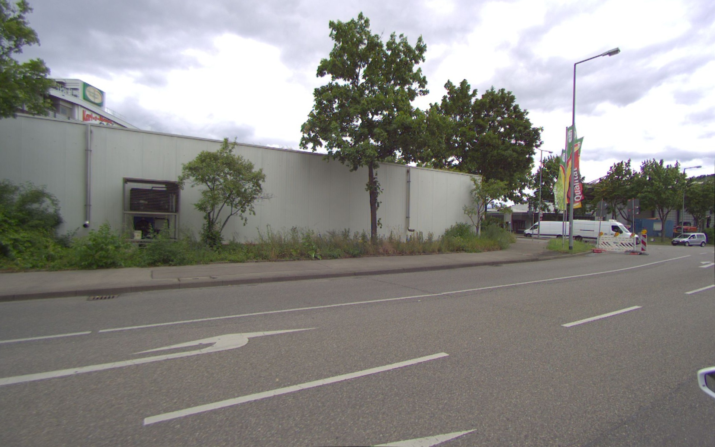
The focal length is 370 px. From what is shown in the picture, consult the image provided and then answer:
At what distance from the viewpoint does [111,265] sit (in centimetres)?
1041

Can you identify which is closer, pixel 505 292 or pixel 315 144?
pixel 505 292

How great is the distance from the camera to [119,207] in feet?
39.6

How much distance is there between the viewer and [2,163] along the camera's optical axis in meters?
11.9

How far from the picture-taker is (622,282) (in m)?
10.4

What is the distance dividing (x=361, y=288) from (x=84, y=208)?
35.1 ft

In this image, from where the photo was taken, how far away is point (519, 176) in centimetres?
3682

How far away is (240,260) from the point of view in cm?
1223

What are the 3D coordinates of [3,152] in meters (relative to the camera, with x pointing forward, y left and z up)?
(11.90, 11.59, 2.30)

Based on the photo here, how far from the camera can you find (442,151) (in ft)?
83.9

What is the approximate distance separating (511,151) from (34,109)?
2343cm

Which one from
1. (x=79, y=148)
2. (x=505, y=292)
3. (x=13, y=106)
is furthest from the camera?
(x=79, y=148)

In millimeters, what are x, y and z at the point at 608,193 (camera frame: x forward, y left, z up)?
(60196, -40817, 5098)

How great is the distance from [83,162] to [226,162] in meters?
5.02

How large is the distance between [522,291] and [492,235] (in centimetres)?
1383

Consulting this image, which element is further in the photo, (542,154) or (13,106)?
(542,154)

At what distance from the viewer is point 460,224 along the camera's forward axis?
2254 cm

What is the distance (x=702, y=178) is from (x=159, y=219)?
252 feet

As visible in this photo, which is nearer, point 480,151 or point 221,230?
point 221,230

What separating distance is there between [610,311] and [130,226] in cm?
1450

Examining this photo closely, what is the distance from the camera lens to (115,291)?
8.03m

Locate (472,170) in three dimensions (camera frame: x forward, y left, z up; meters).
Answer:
(27.36, -8.36, 4.03)

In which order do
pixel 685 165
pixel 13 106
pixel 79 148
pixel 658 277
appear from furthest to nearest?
pixel 685 165 > pixel 79 148 > pixel 658 277 > pixel 13 106
